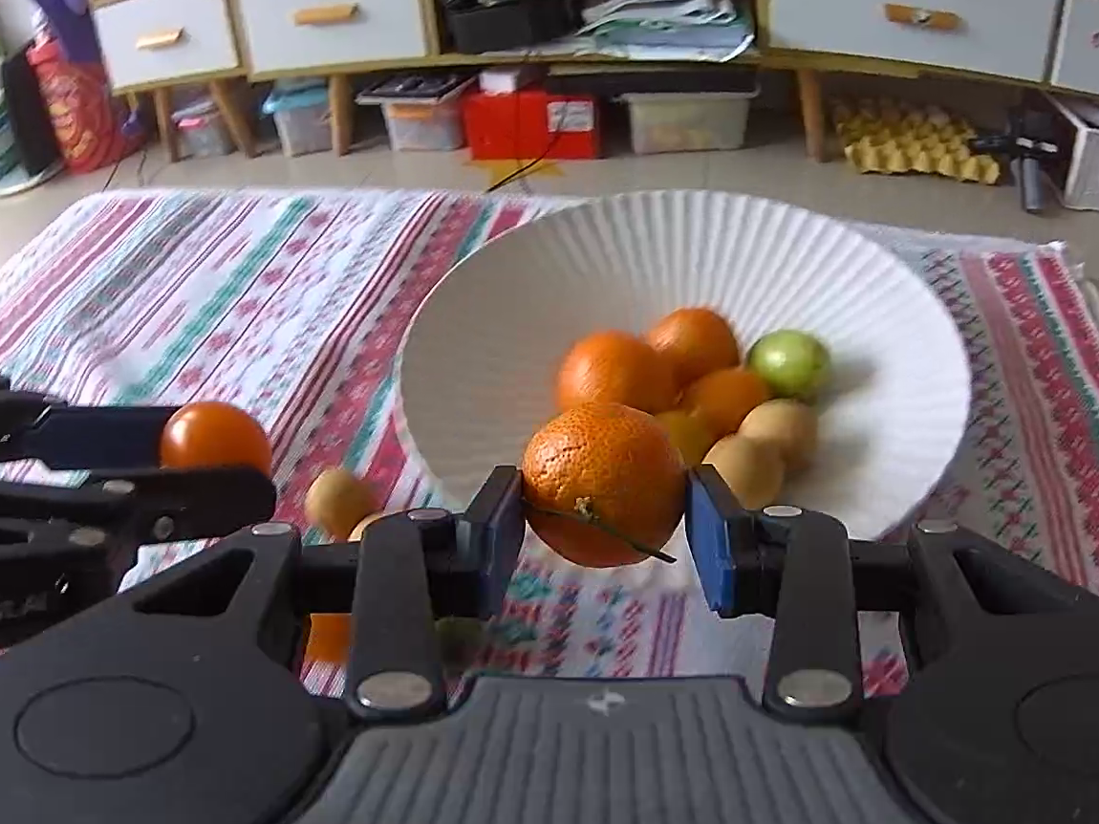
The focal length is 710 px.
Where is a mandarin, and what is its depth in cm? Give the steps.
Position in the image: (603, 483)
Endpoints: (590, 403), (619, 566)
Span in the image = sqrt((619 - 590)**2 + (566 - 403)**2) = 166 px
Actual span ~ 3.3 cm
Depth = focal length * actual span / span in the image = 710 * 3.3 / 166 = 14.1 cm
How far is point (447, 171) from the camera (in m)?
1.20
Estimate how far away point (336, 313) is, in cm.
33.4
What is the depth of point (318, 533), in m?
0.24
